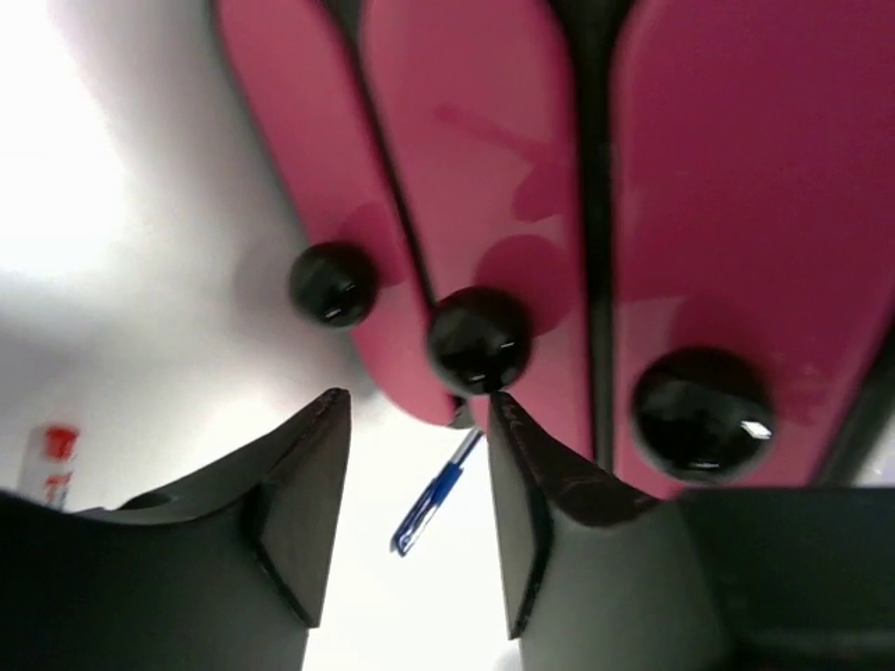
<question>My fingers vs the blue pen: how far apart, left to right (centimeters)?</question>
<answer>Estimate: 0.7 cm right.</answer>
